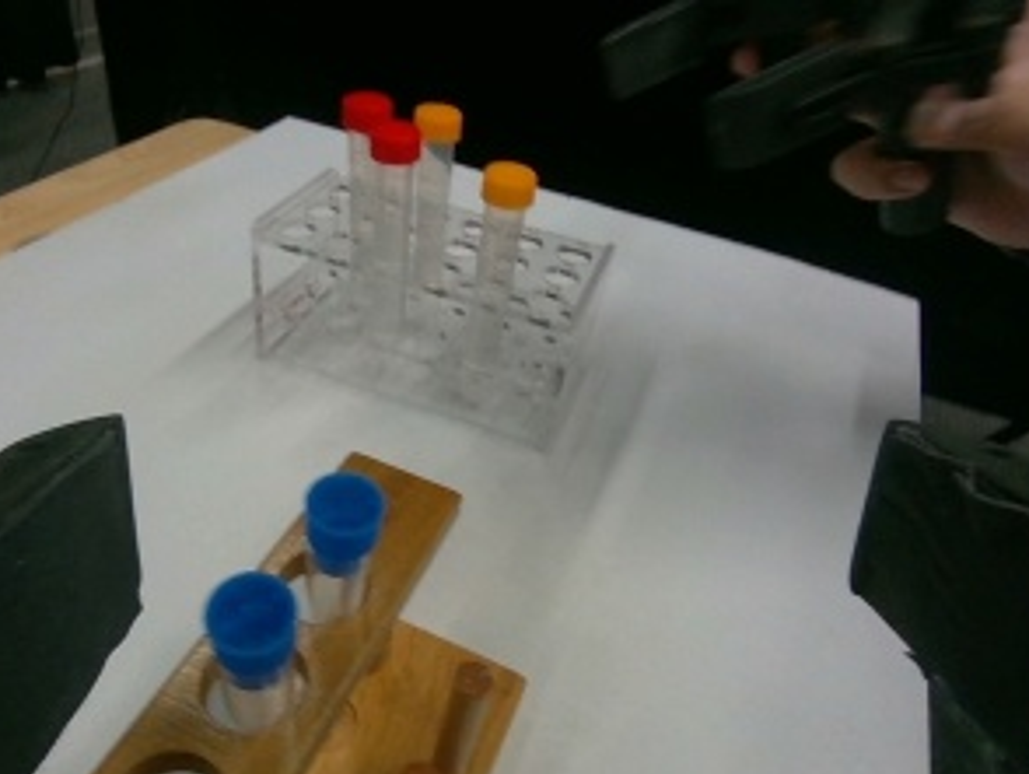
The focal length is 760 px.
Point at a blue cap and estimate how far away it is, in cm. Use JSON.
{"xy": [344, 499], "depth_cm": 15.7}
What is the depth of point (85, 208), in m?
0.533
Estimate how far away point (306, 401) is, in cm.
36.7
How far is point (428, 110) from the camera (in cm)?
34.5
